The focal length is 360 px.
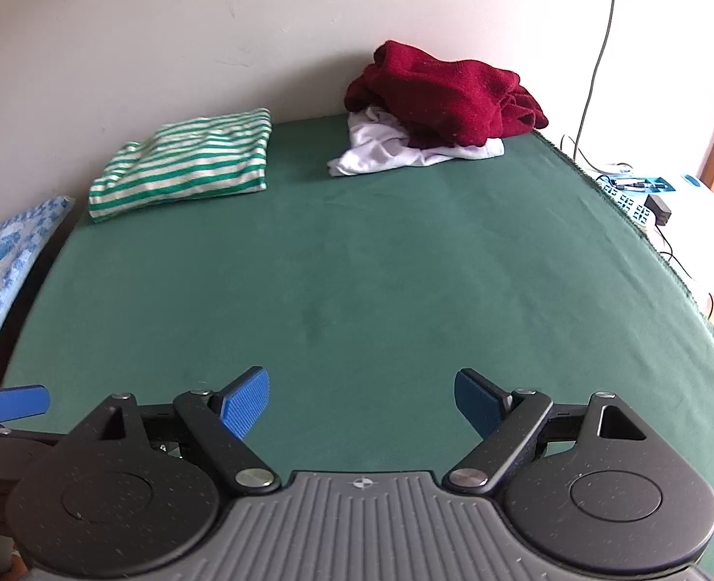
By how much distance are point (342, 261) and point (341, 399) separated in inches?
5.25

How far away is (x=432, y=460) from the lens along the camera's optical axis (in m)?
0.20

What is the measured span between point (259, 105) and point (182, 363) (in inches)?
18.72

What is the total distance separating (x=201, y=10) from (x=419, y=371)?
0.59m

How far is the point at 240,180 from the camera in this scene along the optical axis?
39.8cm

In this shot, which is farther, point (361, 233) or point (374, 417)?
point (361, 233)

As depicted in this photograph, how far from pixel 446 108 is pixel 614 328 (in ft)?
1.05

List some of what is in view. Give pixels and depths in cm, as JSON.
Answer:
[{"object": "green-covered table", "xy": [386, 283], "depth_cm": 30.1}]

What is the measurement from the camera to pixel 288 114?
567mm

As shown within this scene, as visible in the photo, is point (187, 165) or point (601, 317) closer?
point (601, 317)

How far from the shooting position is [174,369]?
246 millimetres

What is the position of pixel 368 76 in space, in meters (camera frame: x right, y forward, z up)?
(0.016, 0.466, 0.315)

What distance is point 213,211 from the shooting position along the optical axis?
0.39 m

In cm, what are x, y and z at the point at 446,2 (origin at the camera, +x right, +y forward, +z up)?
(14.6, 44.9, 48.3)

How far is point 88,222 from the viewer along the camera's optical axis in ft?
1.31

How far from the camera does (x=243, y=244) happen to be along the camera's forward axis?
34.4 centimetres

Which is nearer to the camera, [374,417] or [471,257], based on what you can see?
[374,417]

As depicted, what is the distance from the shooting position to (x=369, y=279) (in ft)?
1.00
